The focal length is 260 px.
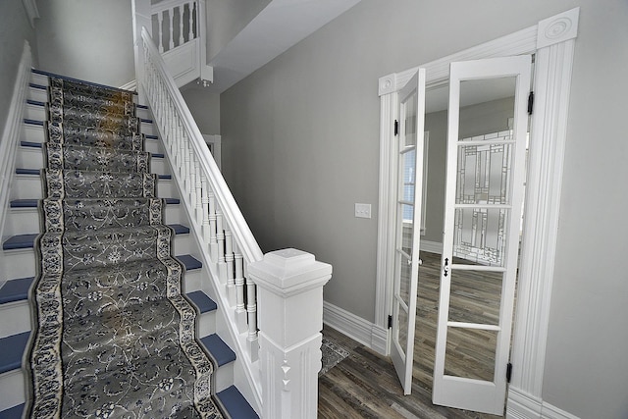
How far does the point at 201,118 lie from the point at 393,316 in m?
3.75

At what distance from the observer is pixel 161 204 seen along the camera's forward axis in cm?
203

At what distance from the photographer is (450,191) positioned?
59.7 inches

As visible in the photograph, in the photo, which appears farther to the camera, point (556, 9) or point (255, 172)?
point (255, 172)

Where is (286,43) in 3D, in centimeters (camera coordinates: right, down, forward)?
(-29, -170, 267)

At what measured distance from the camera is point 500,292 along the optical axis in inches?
61.2

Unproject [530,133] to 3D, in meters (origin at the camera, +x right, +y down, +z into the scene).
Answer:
(1.15, -0.40, 1.38)

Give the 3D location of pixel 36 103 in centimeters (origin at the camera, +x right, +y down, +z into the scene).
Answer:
(-235, -90, 220)

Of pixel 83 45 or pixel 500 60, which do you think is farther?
pixel 83 45

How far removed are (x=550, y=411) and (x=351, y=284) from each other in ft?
4.56

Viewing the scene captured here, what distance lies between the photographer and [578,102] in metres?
1.25

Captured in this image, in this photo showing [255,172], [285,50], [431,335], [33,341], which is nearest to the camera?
[33,341]

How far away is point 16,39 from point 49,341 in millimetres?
2510

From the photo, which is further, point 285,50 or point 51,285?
point 285,50

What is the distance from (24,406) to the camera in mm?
1037

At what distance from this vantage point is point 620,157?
1164mm

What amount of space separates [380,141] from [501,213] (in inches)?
37.0

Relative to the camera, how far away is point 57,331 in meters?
1.22

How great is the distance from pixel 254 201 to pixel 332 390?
92.7 inches

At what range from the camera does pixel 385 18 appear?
193cm

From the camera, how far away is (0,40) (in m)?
1.67

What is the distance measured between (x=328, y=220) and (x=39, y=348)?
77.5 inches

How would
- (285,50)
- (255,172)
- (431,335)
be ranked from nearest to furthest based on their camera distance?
(431,335)
(285,50)
(255,172)
